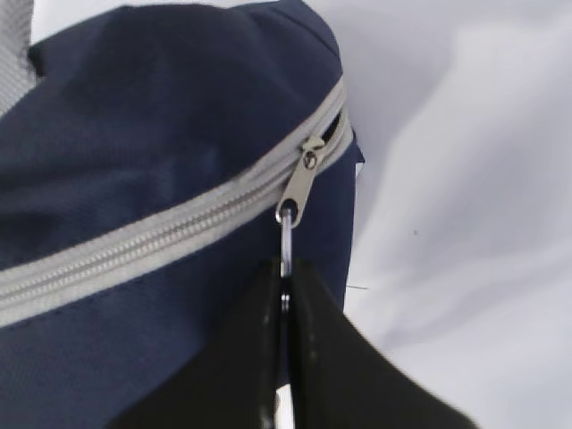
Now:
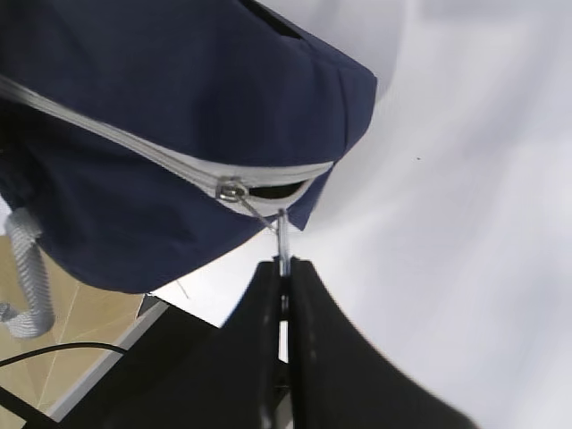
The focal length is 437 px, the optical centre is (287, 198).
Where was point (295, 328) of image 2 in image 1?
on the gripper
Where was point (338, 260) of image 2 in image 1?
hidden
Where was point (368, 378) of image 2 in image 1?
on the gripper
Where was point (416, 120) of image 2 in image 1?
[429, 193]
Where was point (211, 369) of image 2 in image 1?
on the gripper
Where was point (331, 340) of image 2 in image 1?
on the gripper
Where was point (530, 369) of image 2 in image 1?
out of view
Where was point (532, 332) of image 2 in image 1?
out of view
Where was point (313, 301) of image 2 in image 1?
on the gripper
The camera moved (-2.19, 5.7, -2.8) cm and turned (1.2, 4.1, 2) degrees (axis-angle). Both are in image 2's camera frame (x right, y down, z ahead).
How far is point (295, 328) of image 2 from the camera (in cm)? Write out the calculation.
Match in image 1: it moves with the camera, so can't triangulate
Depth ≈ 9.3 cm
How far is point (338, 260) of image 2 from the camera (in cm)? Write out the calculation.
Match in image 1: hidden, so can't triangulate
Depth ≈ 33.4 cm
